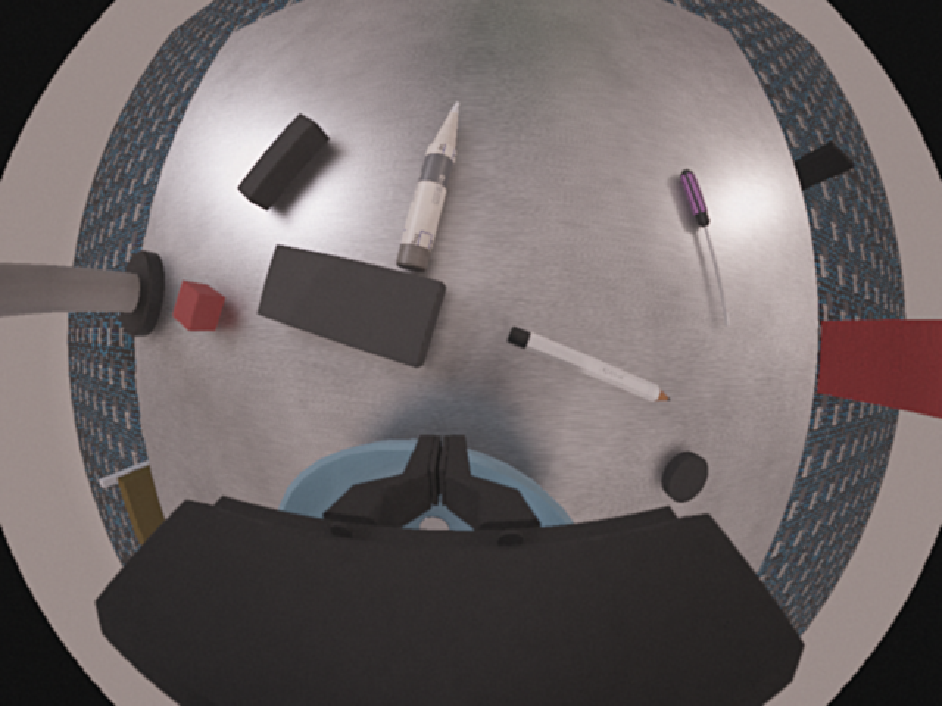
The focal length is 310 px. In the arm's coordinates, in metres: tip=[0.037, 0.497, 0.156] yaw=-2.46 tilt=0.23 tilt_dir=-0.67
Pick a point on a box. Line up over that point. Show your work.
Box: pixel (352, 303)
Where the gripper would land: (462, 402)
Offset right in the image ≈ -0.059 m
Offset up in the image ≈ 0.059 m
Image right, in the arm's axes = (cos(yaw), sin(yaw)) = (cos(-2.46), sin(-2.46)) = (-0.777, -0.630)
Image up, in the arm's axes = (-sin(yaw), cos(yaw)) = (0.630, -0.777)
Move = offset right · image right + offset up · image up = -0.059 · (-0.777, -0.630) + 0.059 · (0.630, -0.777) = (0.083, -0.009) m
Goal = tip + move = (0.037, 0.497) + (0.083, -0.009) = (0.120, 0.488) m
Length of the move = √(0.083² + (-0.009)²) = 0.083 m
Lined up to begin with (within 0.02 m)? 0.083 ≥ 0.02, so no
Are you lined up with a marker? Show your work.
Marker: pixel (429, 199)
Where the gripper would land: (462, 402)
Offset right in the image ≈ -0.017 m
Offset up in the image ≈ 0.118 m
Image right, in the arm's axes = (cos(yaw), sin(yaw)) = (cos(-2.46), sin(-2.46)) = (-0.777, -0.630)
Image up, in the arm's axes = (-sin(yaw), cos(yaw)) = (0.630, -0.777)
Move = offset right · image right + offset up · image up = -0.017 · (-0.777, -0.630) + 0.118 · (0.630, -0.777) = (0.088, -0.081) m
Goal = tip + move = (0.037, 0.497) + (0.088, -0.081) = (0.125, 0.416) m
Length of the move = √(0.088² + (-0.081)²) = 0.120 m
Lined up (within 0.02 m)? 0.120 ≥ 0.02, so no
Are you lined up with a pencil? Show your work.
Pencil: pixel (585, 364)
Where the gripper would land: (462, 402)
Offset right in the image ≈ 0.070 m
Offset up in the image ≈ 0.023 m
Image right, in the arm's axes = (cos(yaw), sin(yaw)) = (cos(-2.46), sin(-2.46)) = (-0.777, -0.630)
Image up, in the arm's axes = (-sin(yaw), cos(yaw)) = (0.630, -0.777)
Move = offset right · image right + offset up · image up = 0.070 · (-0.777, -0.630) + 0.023 · (0.630, -0.777) = (-0.040, -0.062) m
Goal = tip + move = (0.037, 0.497) + (-0.040, -0.062) = (-0.003, 0.435) m
Length of the move = √((-0.040)² + (-0.062)²) = 0.074 m
Lined up (within 0.02 m)? 0.074 ≥ 0.02, so no
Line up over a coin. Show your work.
Coin: pixel (433, 524)
Where the gripper would land: (462, 402)
Offset right in the image ≈ -0.021 m
Offset up in the image ≈ -0.082 m
Image right, in the arm's axes = (cos(yaw), sin(yaw)) = (cos(-2.46), sin(-2.46)) = (-0.777, -0.630)
Image up, in the arm's axes = (-sin(yaw), cos(yaw)) = (0.630, -0.777)
Move = offset right · image right + offset up · image up = -0.021 · (-0.777, -0.630) + (-0.082) · (0.630, -0.777) = (-0.035, 0.077) m
Goal = tip + move = (0.037, 0.497) + (-0.035, 0.077) = (0.002, 0.574) m
Length of the move = √((-0.035)² + 0.077²) = 0.085 m
Lined up to begin with (within 0.02 m)? 0.085 ≥ 0.02, so no
